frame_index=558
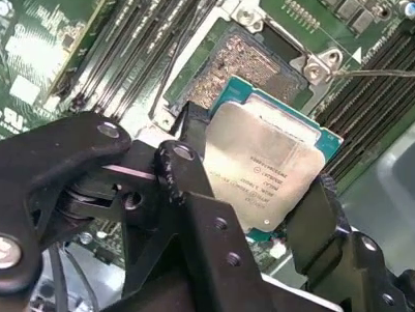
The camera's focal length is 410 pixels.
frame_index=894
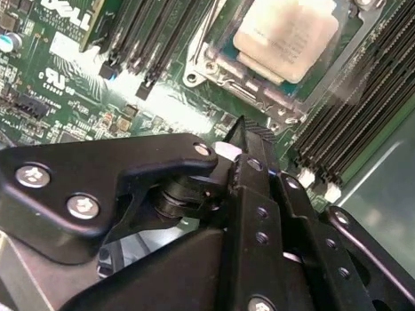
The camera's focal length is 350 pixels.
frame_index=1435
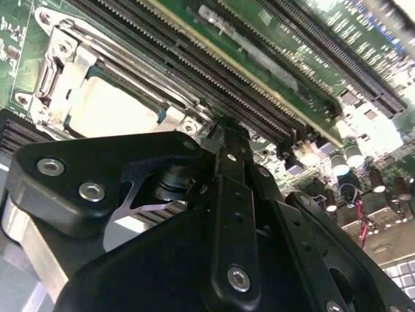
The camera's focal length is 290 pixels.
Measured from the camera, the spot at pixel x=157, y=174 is 0.110 meters away.
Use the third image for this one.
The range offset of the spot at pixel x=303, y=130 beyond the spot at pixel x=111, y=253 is 0.075 meters.
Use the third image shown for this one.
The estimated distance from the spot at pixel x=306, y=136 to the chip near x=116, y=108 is 0.097 meters.
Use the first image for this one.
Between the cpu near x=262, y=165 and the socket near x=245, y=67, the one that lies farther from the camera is the socket.
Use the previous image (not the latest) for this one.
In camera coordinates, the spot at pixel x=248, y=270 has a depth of 0.073 meters.
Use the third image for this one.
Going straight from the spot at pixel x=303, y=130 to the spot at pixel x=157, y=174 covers 0.076 meters.
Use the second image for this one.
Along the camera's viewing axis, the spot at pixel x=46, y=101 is 0.209 meters out.
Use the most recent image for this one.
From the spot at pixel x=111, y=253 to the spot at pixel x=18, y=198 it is 0.028 meters.
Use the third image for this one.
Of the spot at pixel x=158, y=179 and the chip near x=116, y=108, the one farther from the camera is the chip near x=116, y=108.
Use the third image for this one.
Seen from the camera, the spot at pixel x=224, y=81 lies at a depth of 0.135 meters.
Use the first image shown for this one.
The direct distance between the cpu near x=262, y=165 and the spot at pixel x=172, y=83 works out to 0.098 meters.
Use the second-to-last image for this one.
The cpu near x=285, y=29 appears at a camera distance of 0.177 meters.
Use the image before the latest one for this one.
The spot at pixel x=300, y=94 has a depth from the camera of 0.195 meters.
